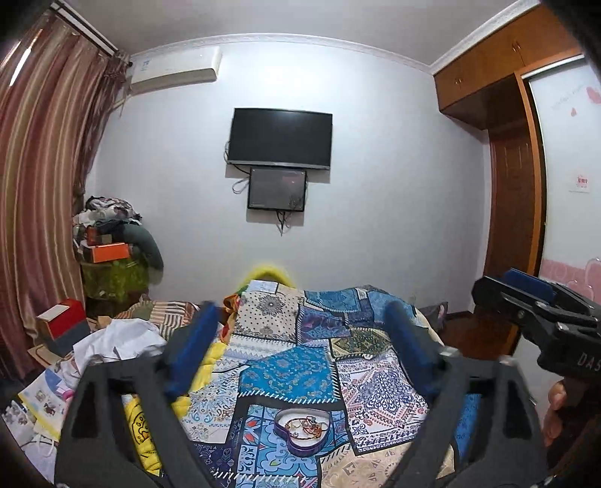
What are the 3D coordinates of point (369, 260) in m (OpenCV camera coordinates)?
(0.532, 0.142, 1.757)

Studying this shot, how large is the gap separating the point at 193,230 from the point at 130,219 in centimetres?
51.7

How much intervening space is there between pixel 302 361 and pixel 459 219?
199.8 cm

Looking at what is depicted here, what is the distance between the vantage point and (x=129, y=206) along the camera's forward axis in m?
1.339

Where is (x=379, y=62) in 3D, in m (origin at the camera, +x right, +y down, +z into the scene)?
(0.709, -1.624, 1.533)

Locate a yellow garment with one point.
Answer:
[139, 418]

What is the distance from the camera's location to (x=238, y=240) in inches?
64.94

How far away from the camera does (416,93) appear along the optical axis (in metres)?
1.600

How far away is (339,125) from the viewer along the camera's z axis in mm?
1593

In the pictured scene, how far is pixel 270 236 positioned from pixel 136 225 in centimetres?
100.8

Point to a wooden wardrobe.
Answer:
(515, 188)

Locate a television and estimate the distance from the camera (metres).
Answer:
(280, 137), 1.507 metres

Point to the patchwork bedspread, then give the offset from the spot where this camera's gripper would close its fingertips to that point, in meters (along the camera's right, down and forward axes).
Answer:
(297, 375), offset (-0.010, 0.277, 0.343)

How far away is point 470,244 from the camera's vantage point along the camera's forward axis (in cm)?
183.5

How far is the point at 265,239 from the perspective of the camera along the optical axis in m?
1.666

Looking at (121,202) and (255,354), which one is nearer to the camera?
(255,354)

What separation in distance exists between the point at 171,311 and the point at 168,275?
0.750 metres

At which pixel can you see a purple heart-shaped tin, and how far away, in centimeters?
(303,432), 29.2 centimeters

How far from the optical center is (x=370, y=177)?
1.667 meters

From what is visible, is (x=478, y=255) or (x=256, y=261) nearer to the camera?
(x=256, y=261)

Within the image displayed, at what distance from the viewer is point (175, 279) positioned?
1.637 m

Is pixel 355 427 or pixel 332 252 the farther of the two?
pixel 332 252
